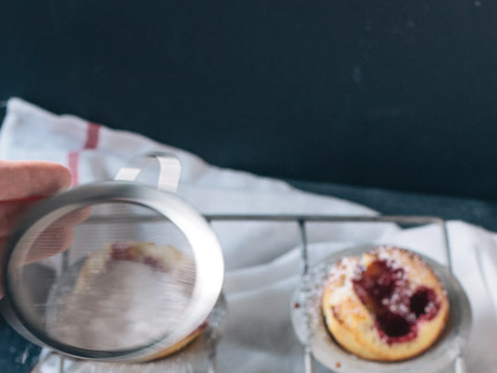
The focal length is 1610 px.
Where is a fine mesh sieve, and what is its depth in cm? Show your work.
Pixel: (115, 267)
Endpoints: (8, 298), (215, 239)
Span in pixels = √((215 − 8)² + (298 − 239)²) = 215 px
True span ≈ 10.4 cm
Depth = focal length × true span ÷ span in pixels = 1610 × 10.4 ÷ 215 = 77.9 cm
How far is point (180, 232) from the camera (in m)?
0.782
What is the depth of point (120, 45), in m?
0.926
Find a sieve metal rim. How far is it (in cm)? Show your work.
Pixel: (142, 199)
Endpoints: (5, 255), (223, 266)
Span in pixels = √((223 − 5)² + (266 − 255)²) = 218 px
True span ≈ 10.5 cm
Depth = focal length × true span ÷ span in pixels = 1610 × 10.5 ÷ 218 = 77.5 cm
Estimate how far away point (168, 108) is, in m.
0.963
